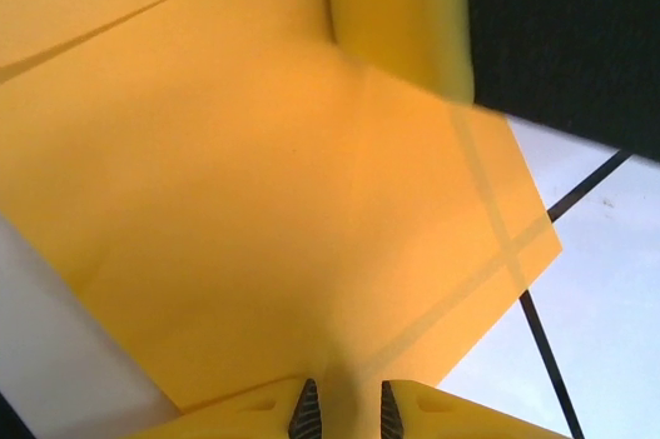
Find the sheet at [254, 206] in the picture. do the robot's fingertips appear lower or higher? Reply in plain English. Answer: In the picture, the robot's fingertips appear lower than the sheet at [254, 206].
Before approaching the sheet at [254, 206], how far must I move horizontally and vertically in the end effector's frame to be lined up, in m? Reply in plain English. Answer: In the gripper's own frame, pointing the fingers straight at the sheet at [254, 206] calls for a shift of 0.017 m to the left and 0.035 m up.
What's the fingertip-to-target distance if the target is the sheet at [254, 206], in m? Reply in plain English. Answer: The separation between the fingertips and the sheet at [254, 206] measures 0.041 m.
